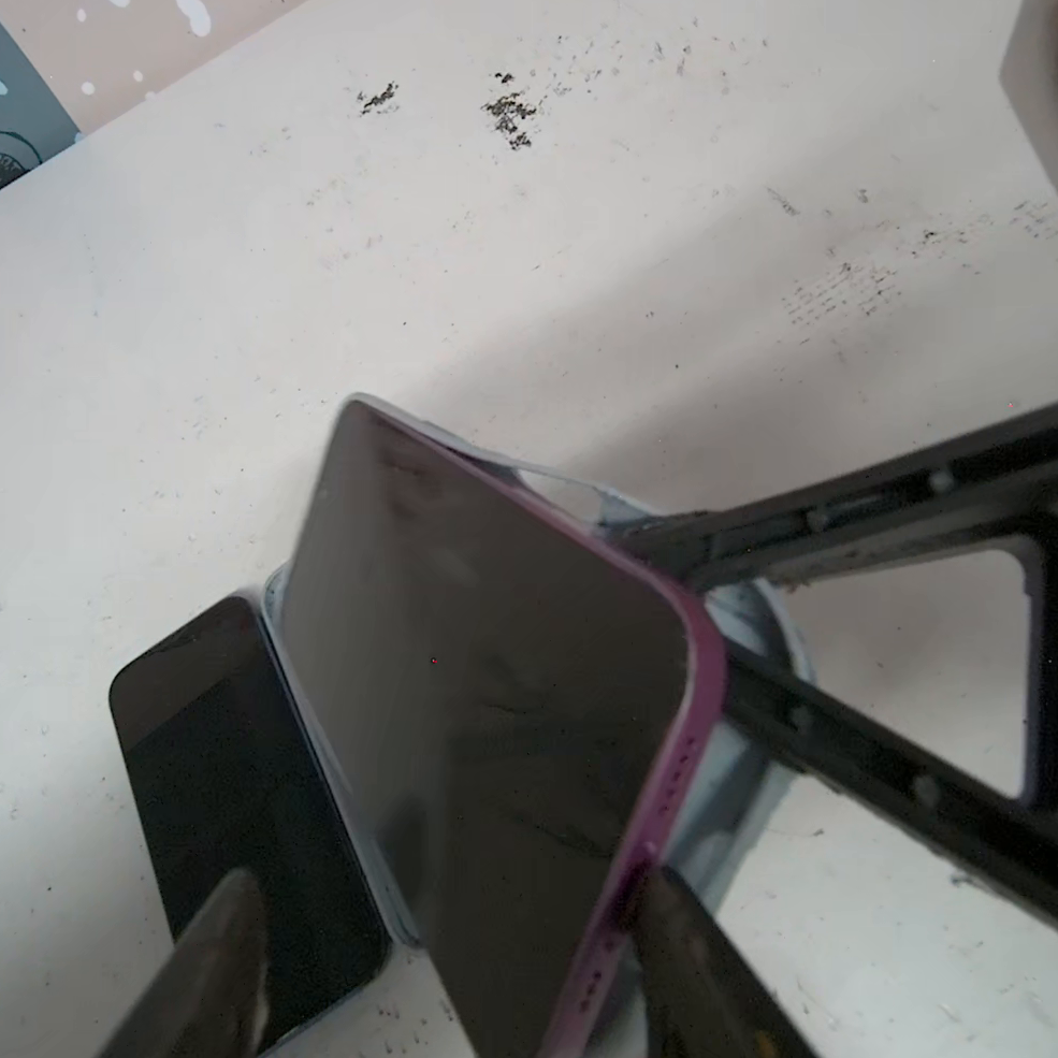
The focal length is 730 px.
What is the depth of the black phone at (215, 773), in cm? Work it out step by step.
Physical span ≈ 14.7 cm
Edge pixels: (162, 640), (313, 1019)
Apparent span = √((313 − 162)² + (1019 − 640)²) = 408 px
Distance = focal length × physical span / apparent span = 730 × 14.7 / 408 = 26.3 cm
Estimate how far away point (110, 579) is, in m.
0.344
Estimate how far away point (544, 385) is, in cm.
33.1
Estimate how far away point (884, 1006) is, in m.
0.208
